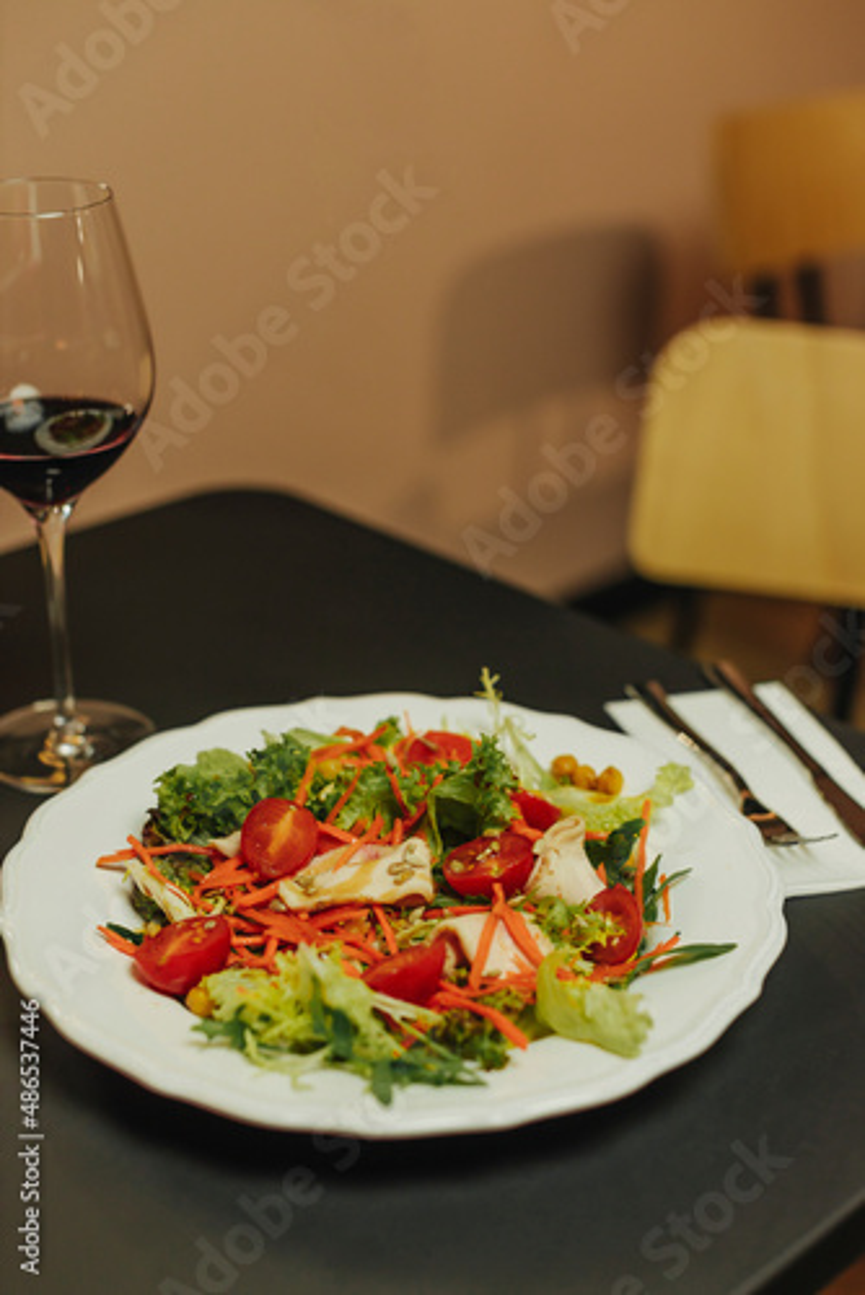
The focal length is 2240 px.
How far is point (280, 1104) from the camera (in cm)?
72.2
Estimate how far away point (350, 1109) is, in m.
0.722
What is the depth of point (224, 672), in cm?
108.7
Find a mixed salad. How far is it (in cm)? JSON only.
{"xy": [400, 900], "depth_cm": 82.1}
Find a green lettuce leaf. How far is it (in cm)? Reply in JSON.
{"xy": [327, 1024], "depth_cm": 75.4}
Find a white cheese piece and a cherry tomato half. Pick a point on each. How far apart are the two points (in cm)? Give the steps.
White cheese piece: pixel (363, 876), depth ≈ 82.1 cm
Cherry tomato half: pixel (185, 954), depth ≈ 78.7 cm
Difference in the image plane ≈ 6.6 cm
Depth difference = 82.1 - 78.7 = 3.4 cm
Total distance = √(difference in the image plane² + depth difference²) = √(6.6² + 3.4²) = 7.4 cm
